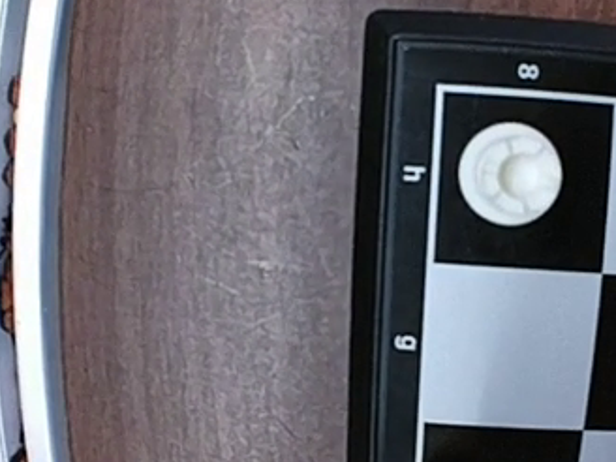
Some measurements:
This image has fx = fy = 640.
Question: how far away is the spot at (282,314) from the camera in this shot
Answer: 141 millimetres

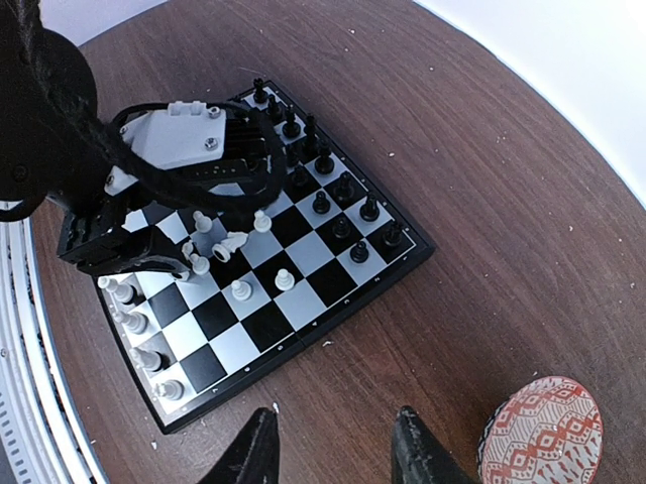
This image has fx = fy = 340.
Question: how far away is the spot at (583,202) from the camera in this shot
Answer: 340 millimetres

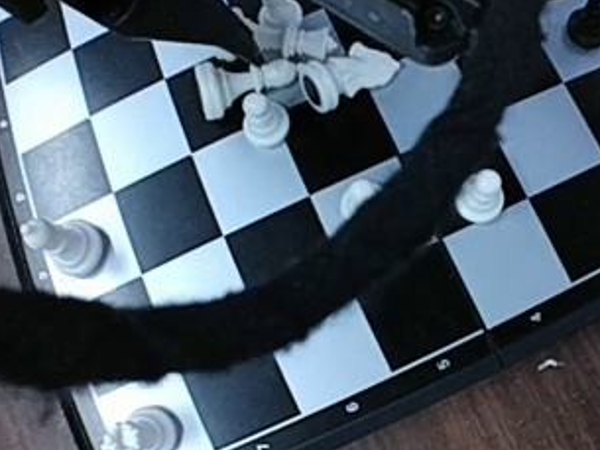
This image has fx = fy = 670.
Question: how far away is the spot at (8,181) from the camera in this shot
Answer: 240 millimetres

